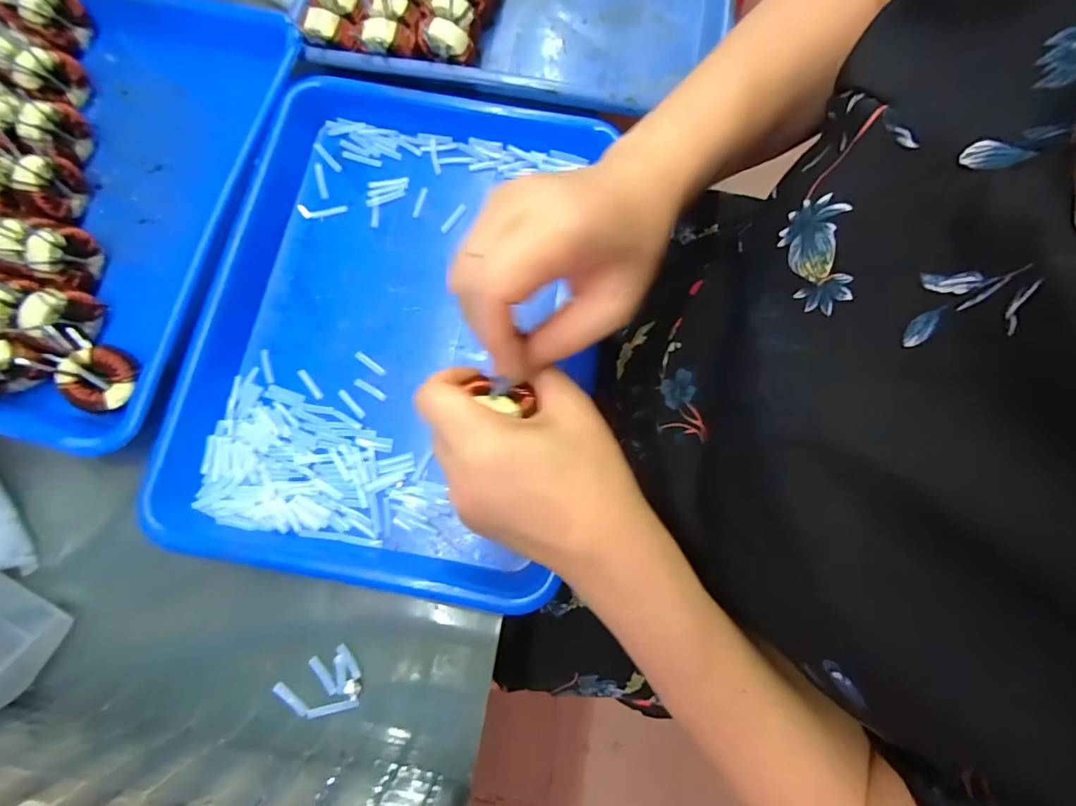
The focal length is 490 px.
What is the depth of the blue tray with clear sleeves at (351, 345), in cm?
32.1
